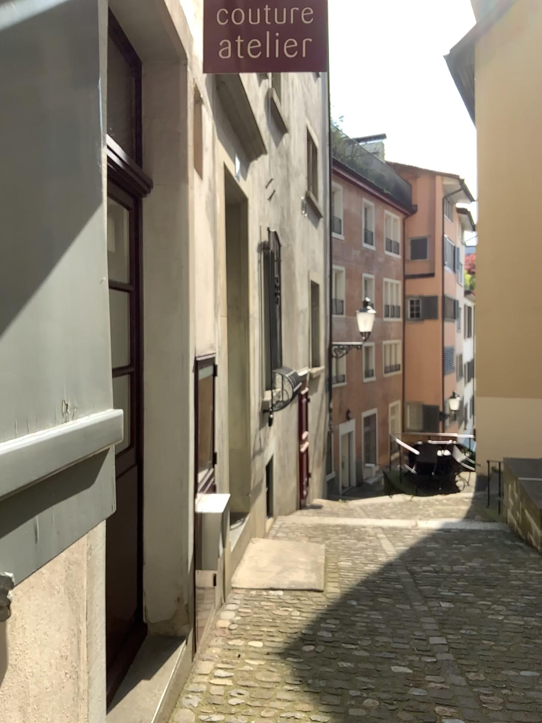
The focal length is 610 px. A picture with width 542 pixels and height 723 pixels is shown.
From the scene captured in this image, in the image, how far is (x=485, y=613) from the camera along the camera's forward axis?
12.5ft

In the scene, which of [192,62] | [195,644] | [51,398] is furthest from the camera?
[195,644]

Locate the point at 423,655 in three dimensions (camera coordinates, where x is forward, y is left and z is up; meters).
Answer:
(3.19, -0.80, -1.56)

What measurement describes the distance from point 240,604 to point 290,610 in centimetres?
34

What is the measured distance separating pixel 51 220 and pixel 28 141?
5.5 inches

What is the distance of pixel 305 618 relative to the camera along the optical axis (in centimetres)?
362

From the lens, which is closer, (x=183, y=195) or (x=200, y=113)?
(x=183, y=195)

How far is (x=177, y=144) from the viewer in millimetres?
2855

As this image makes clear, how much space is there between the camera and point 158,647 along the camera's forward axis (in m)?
2.78

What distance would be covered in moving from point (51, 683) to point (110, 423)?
58 centimetres

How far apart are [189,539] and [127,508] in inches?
14.4

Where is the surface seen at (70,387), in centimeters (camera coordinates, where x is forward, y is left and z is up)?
(116, 39, -5)

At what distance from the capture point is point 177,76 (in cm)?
282

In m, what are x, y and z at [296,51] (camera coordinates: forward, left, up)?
(2.19, -0.09, 1.12)

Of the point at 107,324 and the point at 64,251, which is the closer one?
the point at 64,251

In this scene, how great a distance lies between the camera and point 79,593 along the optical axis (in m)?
1.48

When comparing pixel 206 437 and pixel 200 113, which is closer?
pixel 200 113

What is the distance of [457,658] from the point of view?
317 cm

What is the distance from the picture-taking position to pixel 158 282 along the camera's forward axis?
2.82 m

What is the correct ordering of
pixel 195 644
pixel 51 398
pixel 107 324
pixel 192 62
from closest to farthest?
1. pixel 51 398
2. pixel 107 324
3. pixel 192 62
4. pixel 195 644

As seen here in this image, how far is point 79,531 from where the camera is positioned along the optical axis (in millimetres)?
1199

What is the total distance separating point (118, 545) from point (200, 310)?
3.96 ft

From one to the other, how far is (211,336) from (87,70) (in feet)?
6.89
